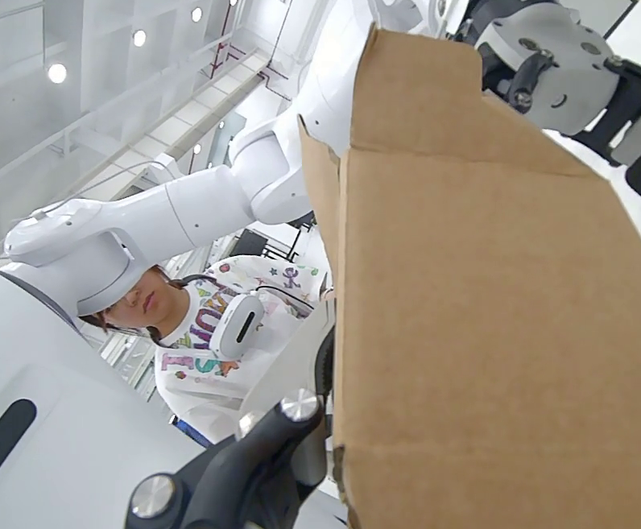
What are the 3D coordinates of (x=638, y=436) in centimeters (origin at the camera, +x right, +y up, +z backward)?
(5.5, -2.9, -5.7)

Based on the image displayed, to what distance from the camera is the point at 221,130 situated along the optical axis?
694.4cm

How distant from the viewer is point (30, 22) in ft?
14.715

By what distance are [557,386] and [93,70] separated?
258.93 inches

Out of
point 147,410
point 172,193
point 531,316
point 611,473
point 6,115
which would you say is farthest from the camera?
point 6,115

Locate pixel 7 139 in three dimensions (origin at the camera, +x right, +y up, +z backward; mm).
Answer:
(-3646, 1453, -4749)

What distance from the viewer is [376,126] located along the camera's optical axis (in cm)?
11.1

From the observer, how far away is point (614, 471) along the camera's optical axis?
5.3cm

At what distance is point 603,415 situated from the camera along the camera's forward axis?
2.34 inches

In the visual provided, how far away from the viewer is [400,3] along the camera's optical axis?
11.42 inches

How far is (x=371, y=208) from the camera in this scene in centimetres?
9.6

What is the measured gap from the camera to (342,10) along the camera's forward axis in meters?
0.346

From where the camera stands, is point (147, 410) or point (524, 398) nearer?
point (524, 398)

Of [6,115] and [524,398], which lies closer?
[524,398]

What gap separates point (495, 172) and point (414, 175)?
0.023 metres

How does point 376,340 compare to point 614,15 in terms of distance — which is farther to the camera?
point 614,15

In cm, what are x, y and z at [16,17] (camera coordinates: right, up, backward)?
(-324.7, 263.8, -431.5)

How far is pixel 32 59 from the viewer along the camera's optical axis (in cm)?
469.7

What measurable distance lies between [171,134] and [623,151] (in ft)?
23.239

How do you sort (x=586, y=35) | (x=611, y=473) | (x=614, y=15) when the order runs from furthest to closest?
(x=614, y=15) → (x=586, y=35) → (x=611, y=473)

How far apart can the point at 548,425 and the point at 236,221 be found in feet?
1.642

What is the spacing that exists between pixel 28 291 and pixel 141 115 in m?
6.854

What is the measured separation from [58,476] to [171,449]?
120 millimetres
